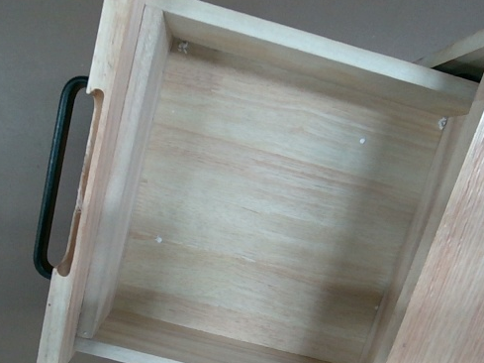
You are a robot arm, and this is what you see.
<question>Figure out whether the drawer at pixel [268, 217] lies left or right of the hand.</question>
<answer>Right!</answer>
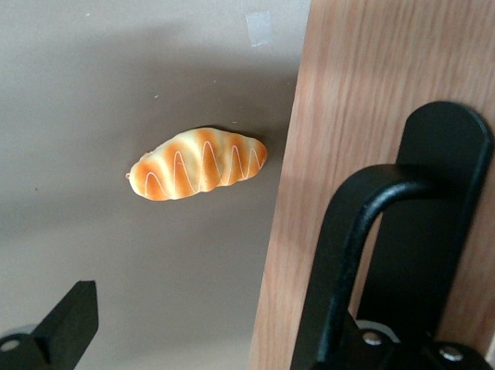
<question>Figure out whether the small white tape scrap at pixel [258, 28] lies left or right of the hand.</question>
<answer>Right!</answer>
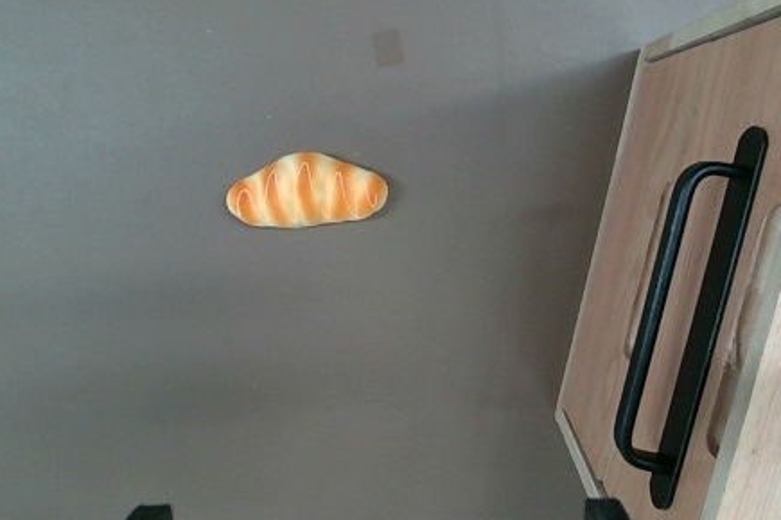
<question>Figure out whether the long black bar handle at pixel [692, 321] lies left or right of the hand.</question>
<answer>Right!</answer>
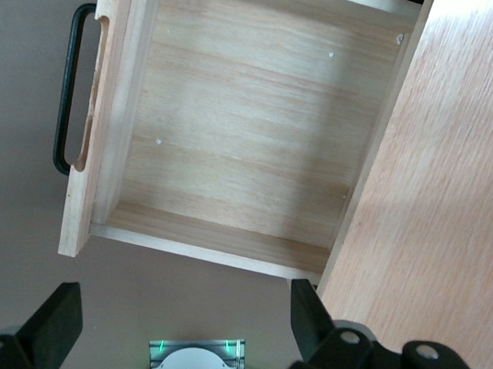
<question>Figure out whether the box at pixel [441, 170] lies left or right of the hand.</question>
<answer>Right!</answer>
